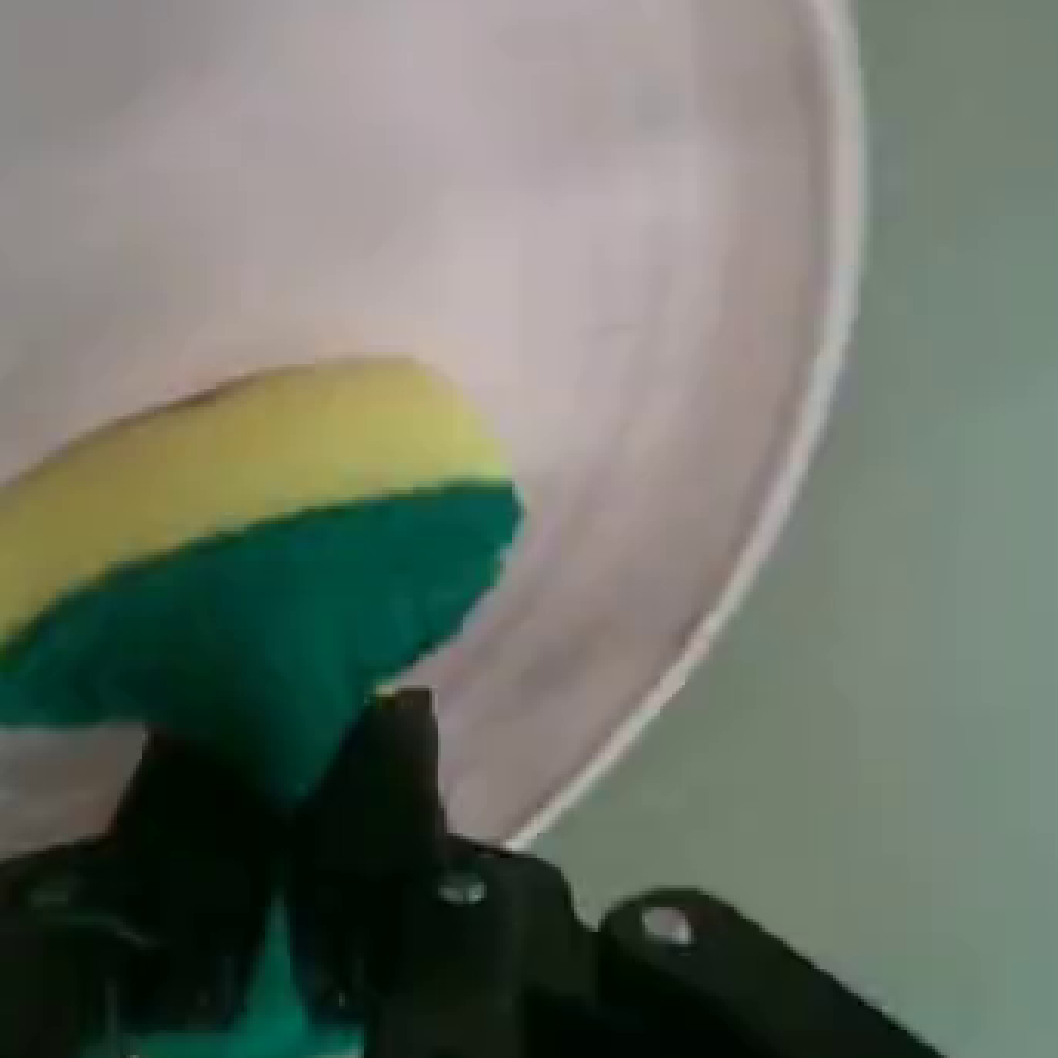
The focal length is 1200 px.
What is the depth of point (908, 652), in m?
0.233
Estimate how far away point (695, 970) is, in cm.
9.1
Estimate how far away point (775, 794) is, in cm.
24.0
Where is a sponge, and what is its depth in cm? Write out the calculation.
Pixel: (217, 572)
Edge pixels: (31, 724), (483, 422)
Apparent size = sqrt((483 - 31)^2 + (724 - 422)^2) = 544 px
True size ≈ 6.8 cm
Depth = focal length * true size / apparent size = 1200 * 6.8 / 544 = 15.0 cm
